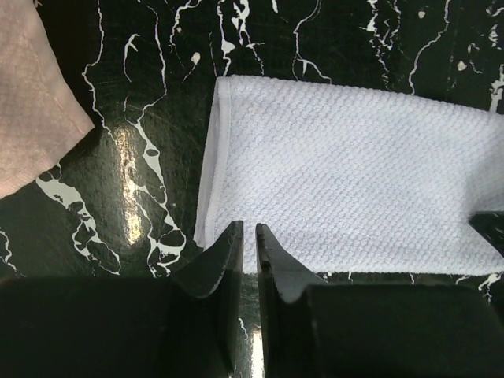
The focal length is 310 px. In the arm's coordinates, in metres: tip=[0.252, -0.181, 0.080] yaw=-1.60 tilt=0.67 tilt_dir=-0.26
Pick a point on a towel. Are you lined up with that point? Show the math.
Towel: at (368, 180)
Going straight down, the gripper lands at: (235, 204)
Offset right in the picture ~ 0.092 m
Offset up in the picture ~ 0.015 m
Picture right, in the arm's axes = (cos(yaw), sin(yaw)) = (cos(-1.60), sin(-1.60)) = (-0.029, -1.000)
Picture up, in the arm's axes = (-sin(yaw), cos(yaw)) = (1.000, -0.029)
Move = offset right * picture right + offset up * picture up = 0.092 * (-0.029, -1.000) + 0.015 * (1.000, -0.029) = (0.012, -0.092) m
Target = tip + move = (0.252, -0.181) + (0.012, -0.092) = (0.264, -0.273) m
Distance to move = sqrt(0.012**2 + (-0.092)**2) = 0.093 m
Lined up (within 0.02 m)? 0.093 >= 0.02, so no
